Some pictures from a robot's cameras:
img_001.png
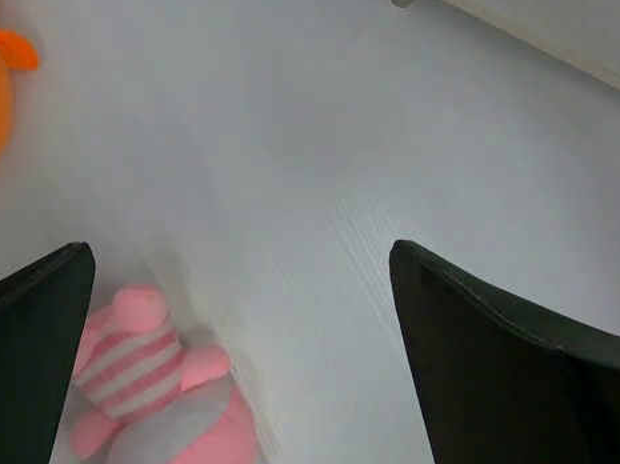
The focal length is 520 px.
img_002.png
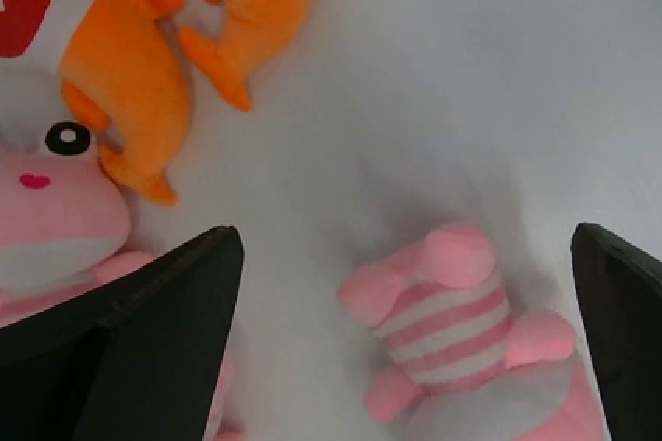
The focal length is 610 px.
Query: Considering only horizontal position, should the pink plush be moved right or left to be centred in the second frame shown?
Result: left
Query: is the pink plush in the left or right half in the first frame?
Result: left
